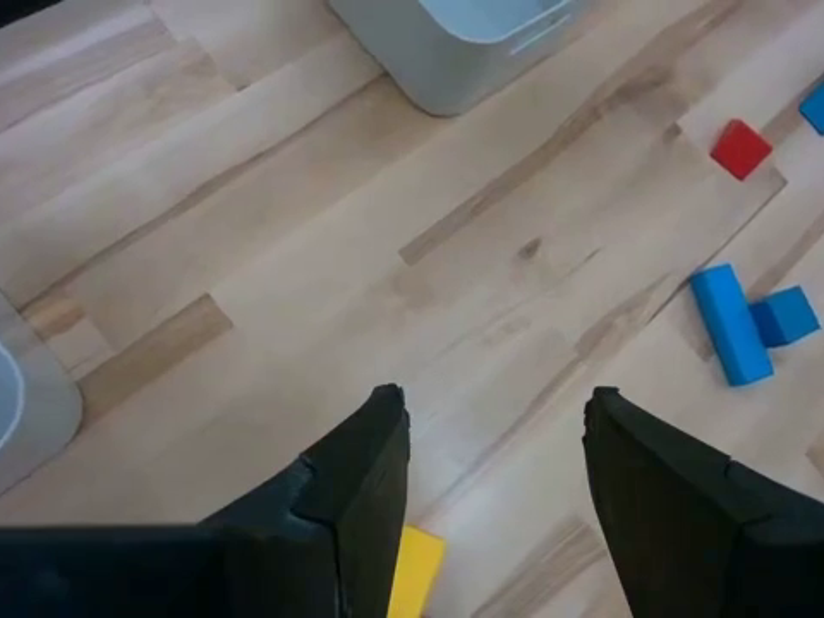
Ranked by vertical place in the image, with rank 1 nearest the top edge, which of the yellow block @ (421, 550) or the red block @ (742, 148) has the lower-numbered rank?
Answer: The red block
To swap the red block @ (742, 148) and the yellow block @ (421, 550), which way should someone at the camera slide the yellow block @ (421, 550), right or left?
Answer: Right
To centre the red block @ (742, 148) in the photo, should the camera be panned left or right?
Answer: Right
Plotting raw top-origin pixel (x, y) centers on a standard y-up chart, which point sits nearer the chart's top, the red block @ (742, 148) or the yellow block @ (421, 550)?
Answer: The yellow block
